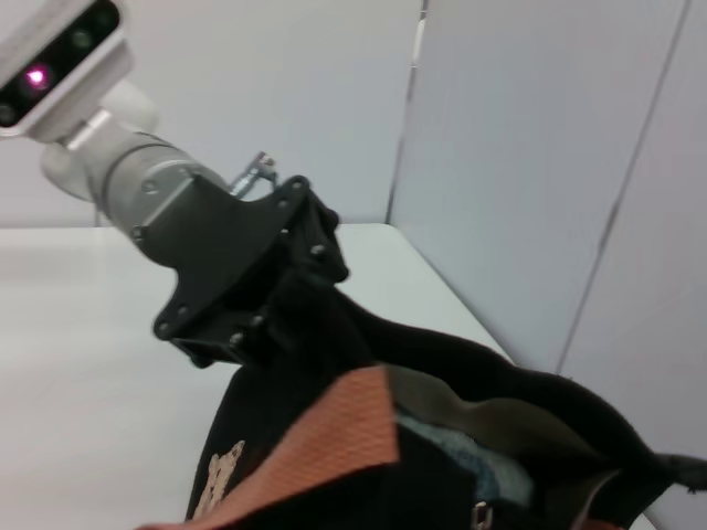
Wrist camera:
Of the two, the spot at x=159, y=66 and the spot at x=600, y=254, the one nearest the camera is the spot at x=600, y=254.
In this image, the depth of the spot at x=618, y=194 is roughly 58.5 cm.
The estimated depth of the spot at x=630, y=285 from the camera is 57.8 cm.
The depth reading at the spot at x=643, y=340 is 56.8 cm.
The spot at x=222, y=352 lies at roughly 25.1 cm from the camera.
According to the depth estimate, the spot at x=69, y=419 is 54.7 cm from the camera.
